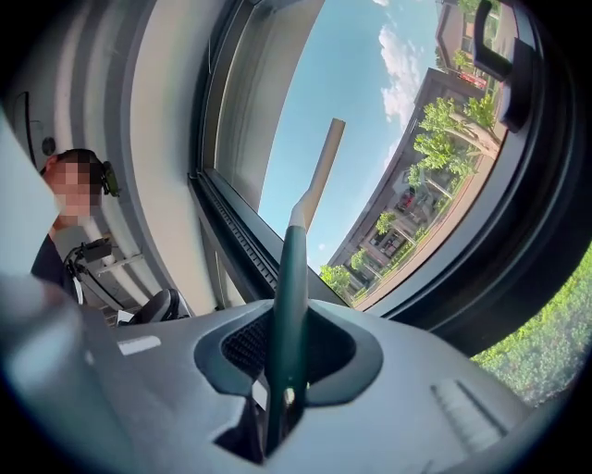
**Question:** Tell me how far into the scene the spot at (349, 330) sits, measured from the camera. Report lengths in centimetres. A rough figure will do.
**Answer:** Approximately 6 cm

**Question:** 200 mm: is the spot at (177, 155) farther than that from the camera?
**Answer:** Yes

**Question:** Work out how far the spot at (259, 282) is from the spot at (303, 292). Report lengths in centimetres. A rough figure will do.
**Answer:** Approximately 18 cm

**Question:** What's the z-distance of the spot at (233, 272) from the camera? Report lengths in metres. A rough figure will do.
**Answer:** Approximately 0.29 m

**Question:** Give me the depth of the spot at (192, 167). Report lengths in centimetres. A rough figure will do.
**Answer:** Approximately 48 cm

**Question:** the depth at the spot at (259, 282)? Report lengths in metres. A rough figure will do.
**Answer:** Approximately 0.26 m

